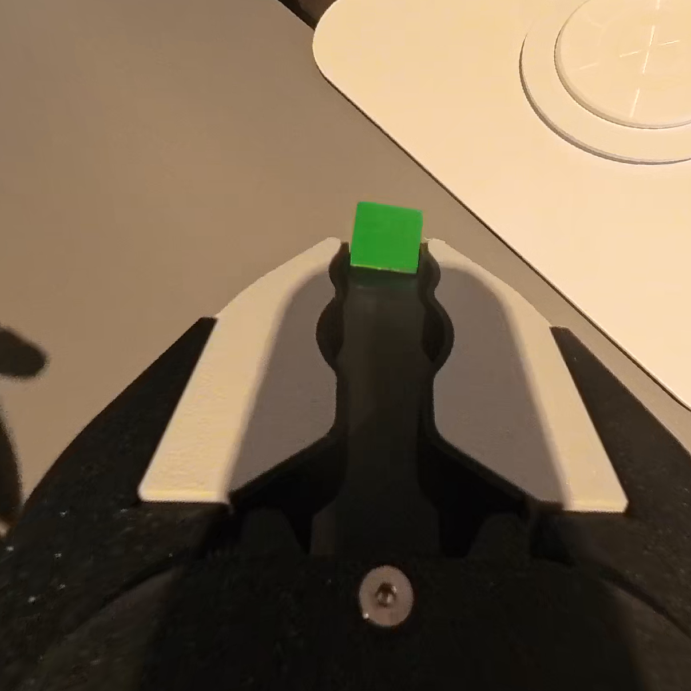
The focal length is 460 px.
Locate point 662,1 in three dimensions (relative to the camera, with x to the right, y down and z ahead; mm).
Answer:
(116, -126, 141)

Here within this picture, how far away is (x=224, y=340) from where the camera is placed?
9.0 centimetres

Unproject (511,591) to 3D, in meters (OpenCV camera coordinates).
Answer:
(0.018, 0.025, 0.053)

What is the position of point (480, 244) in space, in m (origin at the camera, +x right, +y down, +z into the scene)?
(0.048, -0.037, 0.154)

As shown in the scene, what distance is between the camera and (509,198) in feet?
0.495

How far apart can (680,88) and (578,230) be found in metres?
0.061

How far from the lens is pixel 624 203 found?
0.465 feet

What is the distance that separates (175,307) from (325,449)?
0.398ft

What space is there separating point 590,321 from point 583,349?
0.068 metres

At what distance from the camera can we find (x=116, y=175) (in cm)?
19.2

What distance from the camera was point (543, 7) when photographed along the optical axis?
0.522ft

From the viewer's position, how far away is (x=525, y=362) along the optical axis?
8.2 cm

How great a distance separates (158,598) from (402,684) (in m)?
0.026

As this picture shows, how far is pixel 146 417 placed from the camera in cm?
7.7

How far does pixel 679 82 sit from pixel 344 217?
12.5 cm

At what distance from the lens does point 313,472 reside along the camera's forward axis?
7.6cm

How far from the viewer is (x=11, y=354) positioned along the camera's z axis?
0.611 ft
